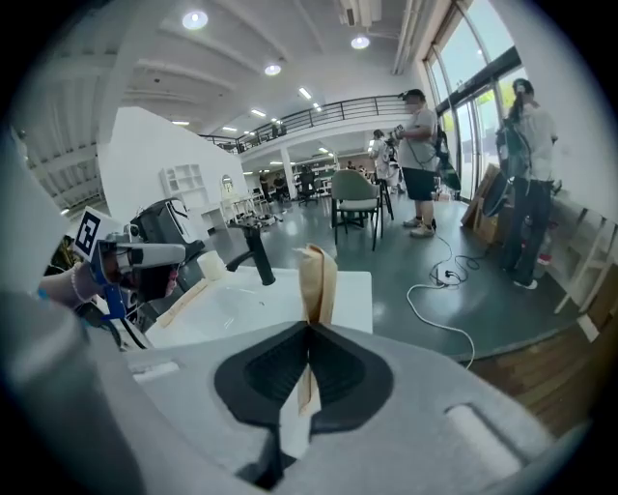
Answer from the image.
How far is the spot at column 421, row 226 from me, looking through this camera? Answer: I'd say 154.6 cm.
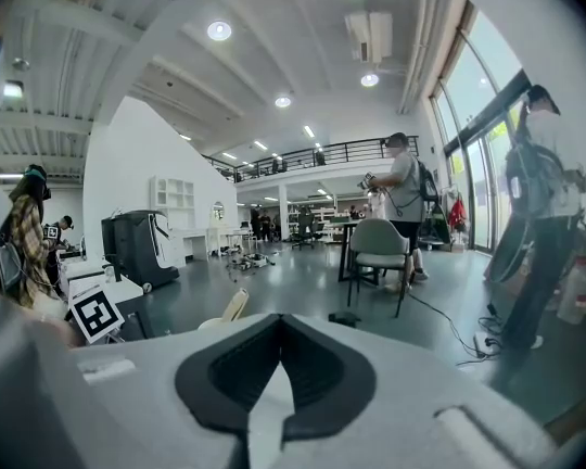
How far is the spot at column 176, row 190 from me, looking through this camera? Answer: I'd say 307.1 cm.
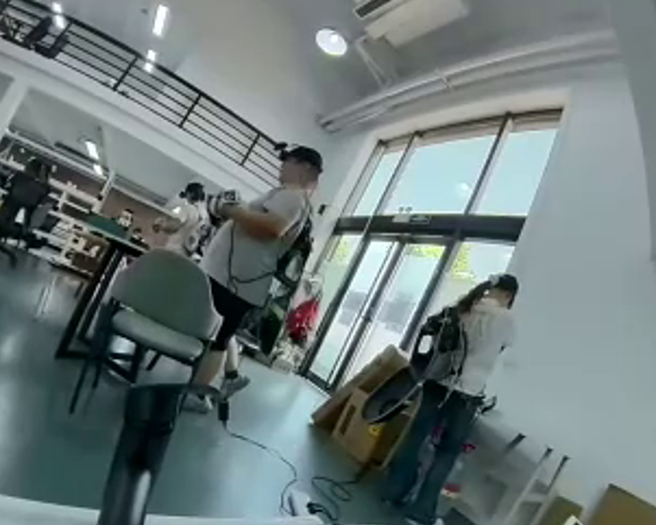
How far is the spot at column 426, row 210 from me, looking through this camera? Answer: I'd say 456.6 cm.
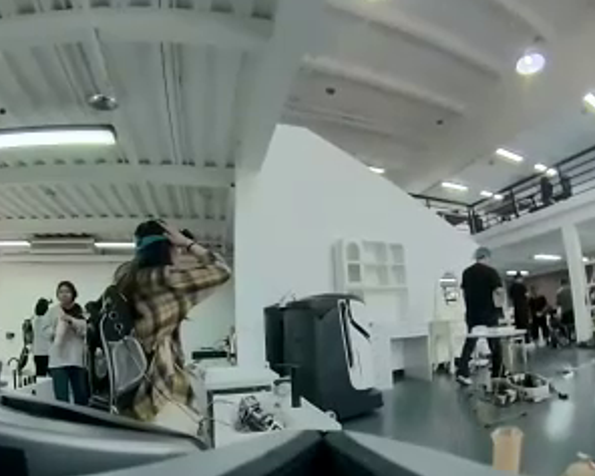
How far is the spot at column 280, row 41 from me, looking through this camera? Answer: I'd say 162.9 cm.
